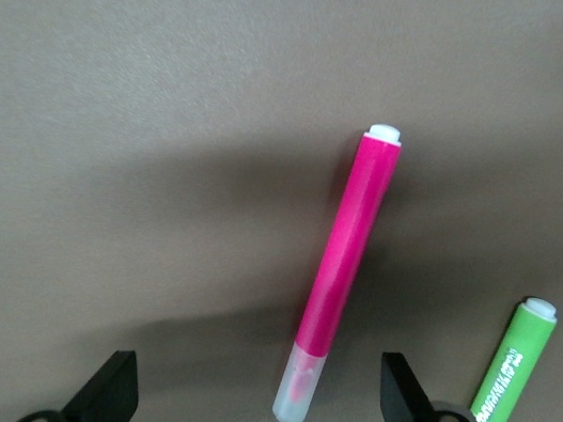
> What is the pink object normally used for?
It is normally used for drawing, coloring or writing.
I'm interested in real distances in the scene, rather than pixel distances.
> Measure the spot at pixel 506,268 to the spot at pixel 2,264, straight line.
About 8.1 inches
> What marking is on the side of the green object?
White printed lettering
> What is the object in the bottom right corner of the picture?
It is a green marker, partly cut off by the edge of the picture.
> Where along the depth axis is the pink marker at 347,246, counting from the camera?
About 6.0 inches
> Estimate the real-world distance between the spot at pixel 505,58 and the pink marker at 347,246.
About 3.8 inches
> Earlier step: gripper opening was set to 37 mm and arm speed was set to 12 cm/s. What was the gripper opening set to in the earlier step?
37 mm
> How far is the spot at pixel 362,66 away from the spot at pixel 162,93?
About 2.9 inches
